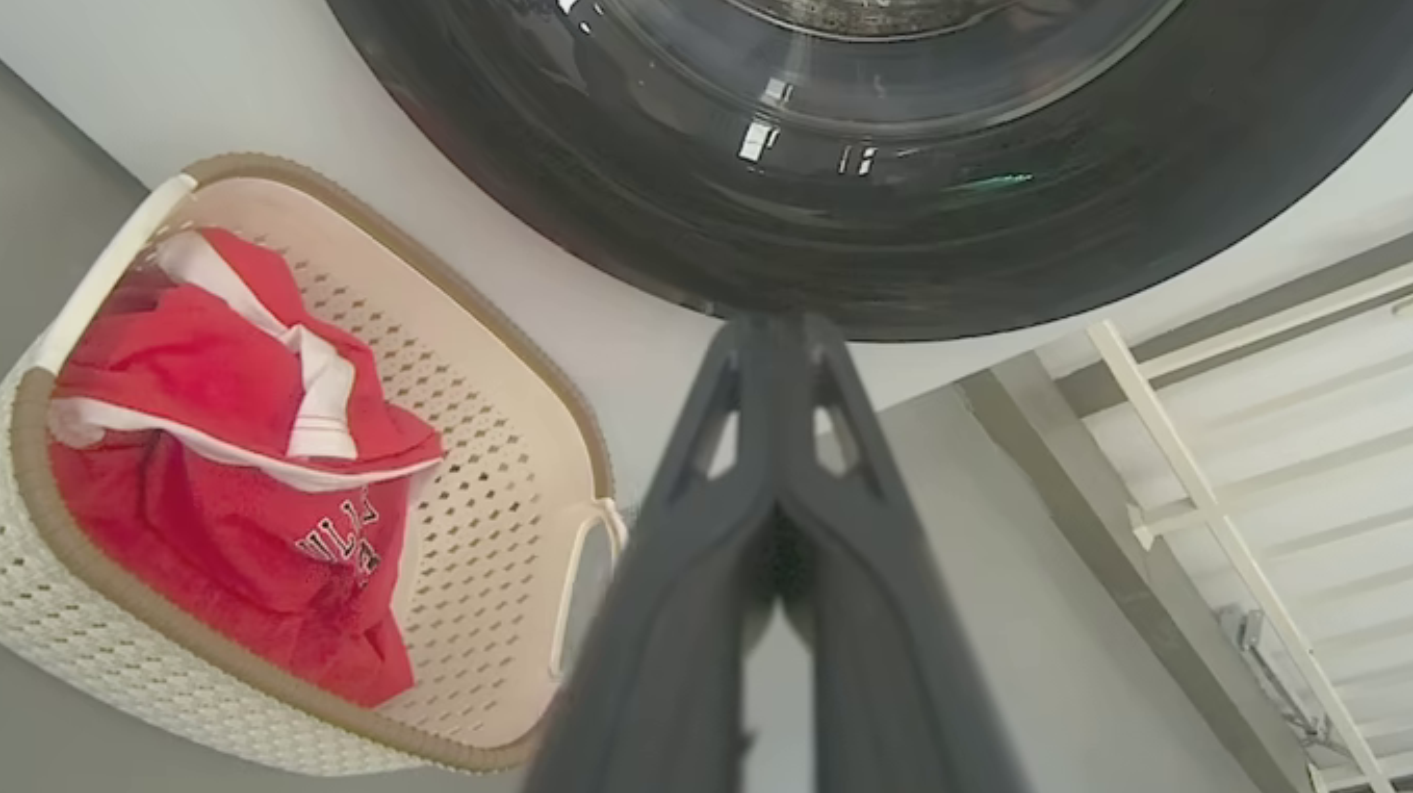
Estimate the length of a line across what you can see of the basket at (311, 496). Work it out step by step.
Physical size ~ 25.7 cm
Edges: (160, 724), (457, 279)
Size in pixels = sqrt((457 - 160)**2 + (724 - 279)**2) = 535 px
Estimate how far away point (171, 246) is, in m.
0.47
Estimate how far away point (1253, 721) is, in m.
2.12
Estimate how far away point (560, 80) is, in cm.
47.4
